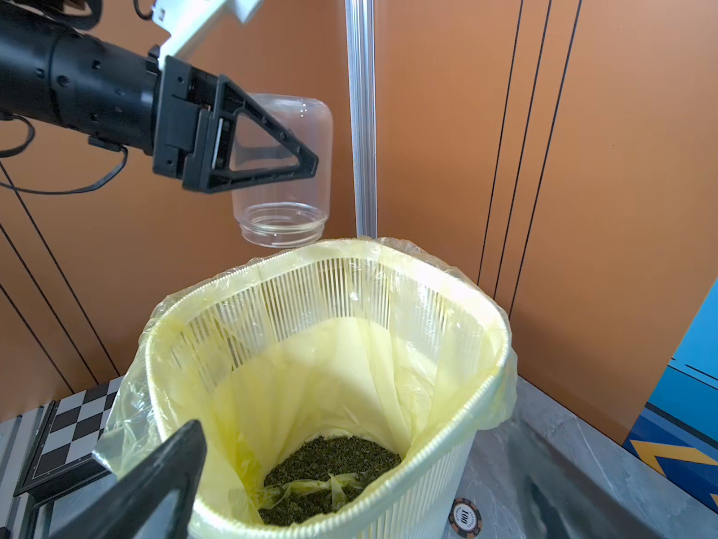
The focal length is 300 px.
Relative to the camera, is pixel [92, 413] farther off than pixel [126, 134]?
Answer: Yes
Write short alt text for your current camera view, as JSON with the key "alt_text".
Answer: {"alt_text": "A black robot gripper holds an upside-down clear jar near a bin lined with a yellow plastic bag, with dark green flakes at the bottom."}
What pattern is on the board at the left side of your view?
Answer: Black and white checks
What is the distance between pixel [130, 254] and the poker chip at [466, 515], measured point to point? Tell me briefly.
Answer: 0.661 meters or so.
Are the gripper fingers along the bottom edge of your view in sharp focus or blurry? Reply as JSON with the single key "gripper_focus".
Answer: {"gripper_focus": "blurry"}
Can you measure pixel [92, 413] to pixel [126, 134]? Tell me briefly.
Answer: About 0.517 meters, straight-line.
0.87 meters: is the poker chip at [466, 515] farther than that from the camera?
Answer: No
